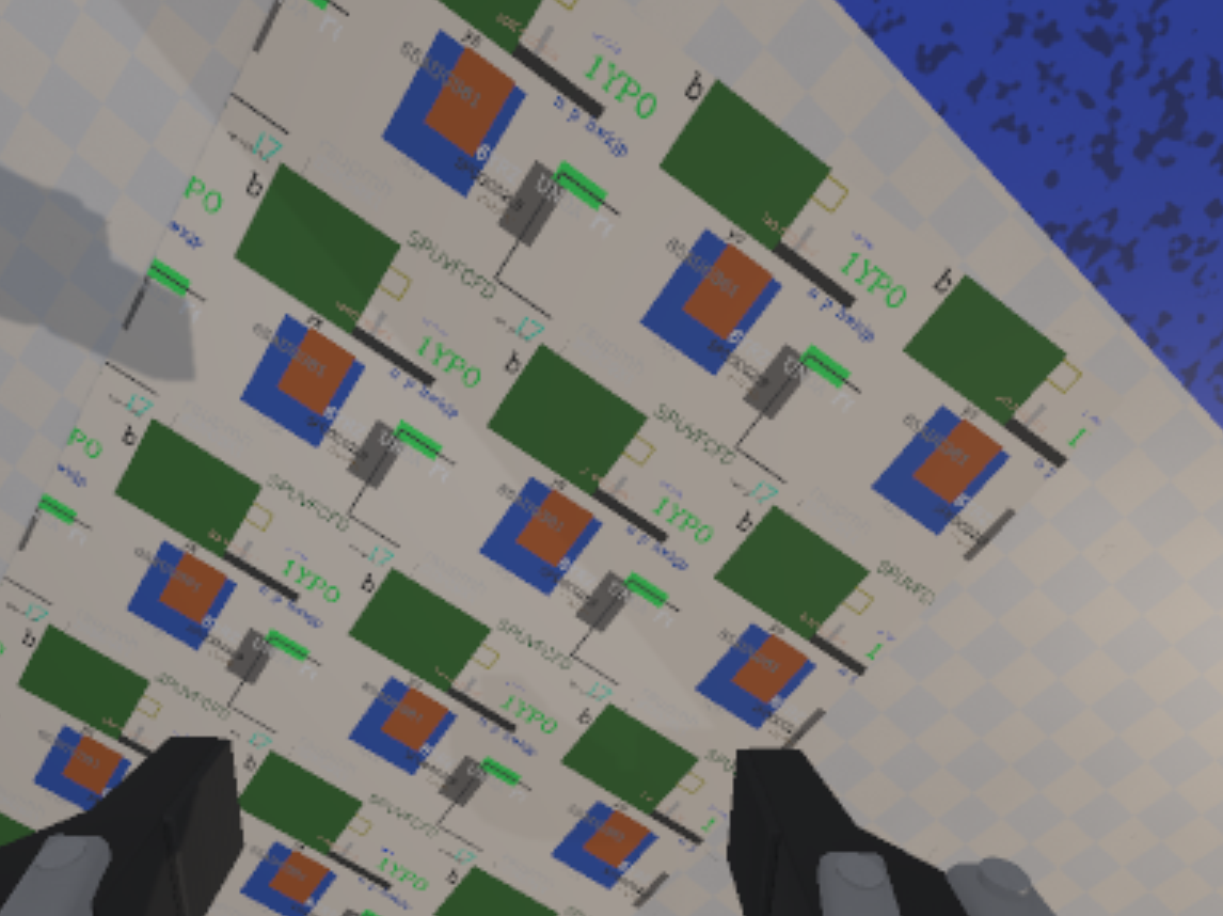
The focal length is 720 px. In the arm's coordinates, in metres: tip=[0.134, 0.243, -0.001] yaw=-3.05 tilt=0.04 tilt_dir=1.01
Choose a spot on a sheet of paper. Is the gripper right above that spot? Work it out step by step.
Sheet of paper: at (488, 478)
Spot straight below the gripper: (526, 558)
Gap right in the picture ≈ -0.010 m
Gap up in the picture ≈ 0.022 m
Picture right, in the arm's axes = (cos(yaw), sin(yaw)) = (cos(-3.05), sin(-3.05)) = (-0.996, -0.091)
Picture up, in the arm's axes = (-sin(yaw), cos(yaw)) = (0.091, -0.996)
Move = gap right × picture right + gap up × picture up = -0.010 × (-0.996, -0.091) + 0.022 × (0.091, -0.996) = (0.012, -0.021) m
Goal = tip + move = (0.134, 0.243) + (0.012, -0.021) = (0.146, 0.222) m
Length of the move = √(0.012² + (-0.021)²) = 0.024 m
Lined up (within 0.02 m)? 0.024 ≥ 0.02, so no
